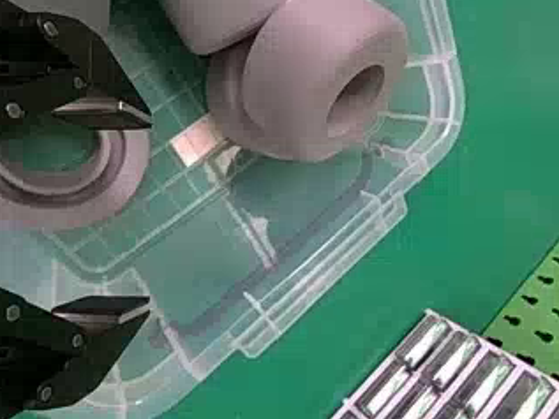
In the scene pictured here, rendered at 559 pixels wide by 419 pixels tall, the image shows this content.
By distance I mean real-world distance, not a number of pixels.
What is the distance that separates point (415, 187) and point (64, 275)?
0.360 metres

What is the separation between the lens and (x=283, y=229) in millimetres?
254

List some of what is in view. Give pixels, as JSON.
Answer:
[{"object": "gray ring", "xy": [120, 178]}]

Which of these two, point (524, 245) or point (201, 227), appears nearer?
point (201, 227)

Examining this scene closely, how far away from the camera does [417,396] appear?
419 mm

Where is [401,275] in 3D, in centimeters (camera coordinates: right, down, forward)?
(15.3, 8.3, 46.6)

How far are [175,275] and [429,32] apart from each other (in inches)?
8.87

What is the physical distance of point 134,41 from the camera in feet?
0.879

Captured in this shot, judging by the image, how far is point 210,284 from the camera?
24.5 centimetres

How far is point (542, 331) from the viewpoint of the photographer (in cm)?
54.5

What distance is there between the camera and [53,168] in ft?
0.856

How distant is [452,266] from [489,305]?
142mm

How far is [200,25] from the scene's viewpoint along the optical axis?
0.704 feet

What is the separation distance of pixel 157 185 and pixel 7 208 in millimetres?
104

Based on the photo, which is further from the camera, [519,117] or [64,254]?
[519,117]

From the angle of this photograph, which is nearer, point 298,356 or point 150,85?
point 150,85

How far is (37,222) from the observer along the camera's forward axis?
215 millimetres

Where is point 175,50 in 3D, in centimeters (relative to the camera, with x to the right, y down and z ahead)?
(-7.4, -11.4, 28.0)
